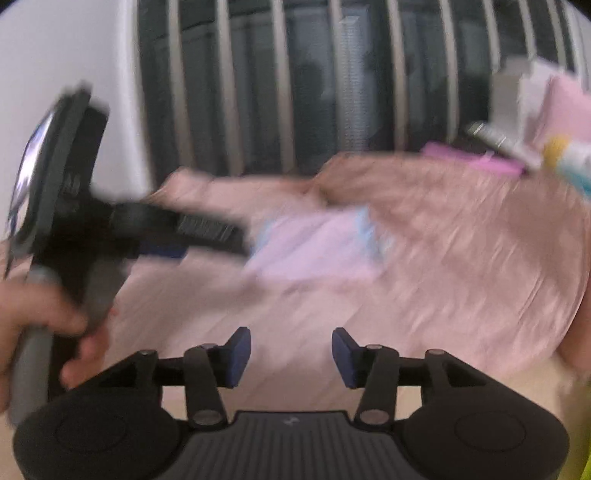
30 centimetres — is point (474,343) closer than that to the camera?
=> yep
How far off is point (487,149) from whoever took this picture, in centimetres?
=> 42.7 centimetres
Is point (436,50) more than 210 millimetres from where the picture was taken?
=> yep
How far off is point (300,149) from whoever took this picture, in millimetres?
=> 678 millimetres
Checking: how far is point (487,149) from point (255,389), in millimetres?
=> 538 millimetres
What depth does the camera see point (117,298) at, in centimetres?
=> 31.3 centimetres
